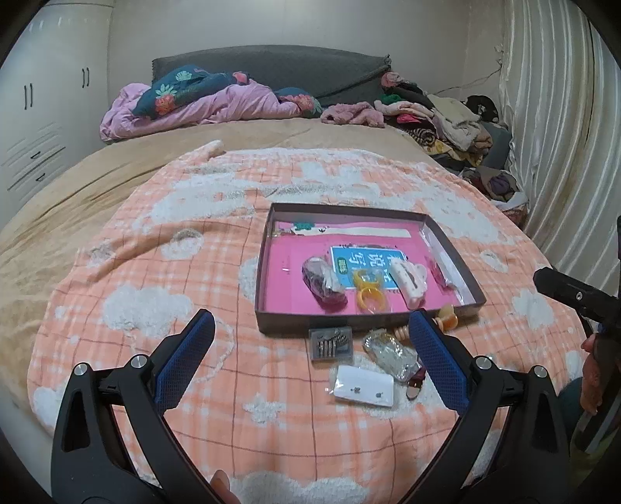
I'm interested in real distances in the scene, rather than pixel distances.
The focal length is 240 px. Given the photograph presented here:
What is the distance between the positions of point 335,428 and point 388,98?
204.2 cm

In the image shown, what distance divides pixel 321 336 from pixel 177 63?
241.4cm

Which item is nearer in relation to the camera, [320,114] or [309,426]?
[309,426]

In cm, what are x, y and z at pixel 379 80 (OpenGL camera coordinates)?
(60.7, 145.4, -166.0)

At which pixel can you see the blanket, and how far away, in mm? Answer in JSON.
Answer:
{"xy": [155, 271], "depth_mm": 303}

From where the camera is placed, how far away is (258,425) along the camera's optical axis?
17.4 cm

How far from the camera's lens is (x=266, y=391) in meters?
0.201

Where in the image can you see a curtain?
(563, 136)

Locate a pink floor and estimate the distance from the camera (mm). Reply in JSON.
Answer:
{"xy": [277, 268], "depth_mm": 332}

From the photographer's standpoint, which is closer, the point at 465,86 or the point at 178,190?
the point at 178,190

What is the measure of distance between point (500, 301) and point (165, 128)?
165.6cm

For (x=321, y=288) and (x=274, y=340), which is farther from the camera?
(x=321, y=288)

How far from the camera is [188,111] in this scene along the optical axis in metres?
1.130

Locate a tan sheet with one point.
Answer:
[96,175]

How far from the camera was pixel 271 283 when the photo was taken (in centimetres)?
30.9

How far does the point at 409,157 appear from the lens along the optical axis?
0.897 m

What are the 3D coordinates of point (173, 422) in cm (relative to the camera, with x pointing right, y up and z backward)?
(-13.4, -17.2, -15.8)

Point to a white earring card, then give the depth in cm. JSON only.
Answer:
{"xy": [364, 386], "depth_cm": 20.9}

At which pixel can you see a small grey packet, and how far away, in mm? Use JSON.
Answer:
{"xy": [331, 344], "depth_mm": 228}

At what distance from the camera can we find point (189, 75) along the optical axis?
3.536 ft

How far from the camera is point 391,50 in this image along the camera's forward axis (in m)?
1.554

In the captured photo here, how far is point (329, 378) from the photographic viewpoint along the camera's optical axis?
22.0cm

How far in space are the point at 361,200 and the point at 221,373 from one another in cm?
42.5
